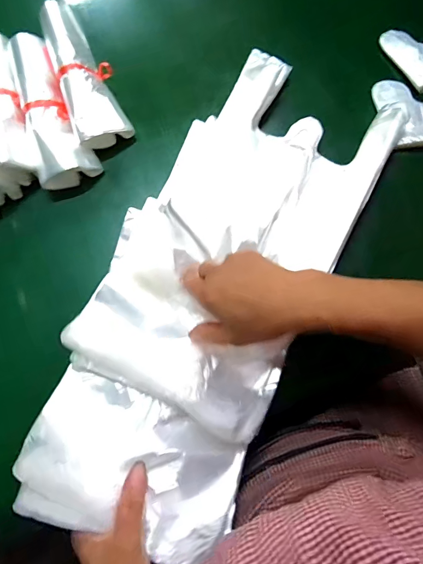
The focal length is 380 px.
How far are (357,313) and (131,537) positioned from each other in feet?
0.841

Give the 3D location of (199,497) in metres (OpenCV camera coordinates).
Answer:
(-0.011, 0.188, 0.376)

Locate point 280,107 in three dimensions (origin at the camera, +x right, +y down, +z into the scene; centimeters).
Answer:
(9.3, -23.6, 47.7)

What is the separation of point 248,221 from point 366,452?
272 millimetres

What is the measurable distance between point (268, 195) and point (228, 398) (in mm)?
210

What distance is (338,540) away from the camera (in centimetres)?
24.7

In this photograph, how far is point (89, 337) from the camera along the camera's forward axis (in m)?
0.371

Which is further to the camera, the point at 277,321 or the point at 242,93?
the point at 242,93

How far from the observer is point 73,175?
0.451m

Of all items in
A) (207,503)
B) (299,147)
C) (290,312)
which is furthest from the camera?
(299,147)

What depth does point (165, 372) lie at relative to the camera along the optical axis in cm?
36.0

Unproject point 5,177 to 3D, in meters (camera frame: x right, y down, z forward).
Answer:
(-0.245, -0.126, 0.431)

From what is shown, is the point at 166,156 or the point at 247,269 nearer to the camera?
the point at 247,269

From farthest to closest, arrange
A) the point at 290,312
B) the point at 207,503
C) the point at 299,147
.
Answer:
the point at 299,147 > the point at 207,503 > the point at 290,312

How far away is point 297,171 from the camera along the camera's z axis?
1.337 ft

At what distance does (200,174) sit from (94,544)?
14.26 inches

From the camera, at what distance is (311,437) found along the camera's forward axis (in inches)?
19.52

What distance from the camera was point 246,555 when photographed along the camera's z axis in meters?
0.277

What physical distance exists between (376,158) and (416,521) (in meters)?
0.314

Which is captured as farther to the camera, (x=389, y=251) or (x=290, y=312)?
(x=389, y=251)

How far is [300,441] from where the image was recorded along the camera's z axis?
19.39 inches

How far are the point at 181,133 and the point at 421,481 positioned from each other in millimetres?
416

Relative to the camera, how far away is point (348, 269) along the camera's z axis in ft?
1.399
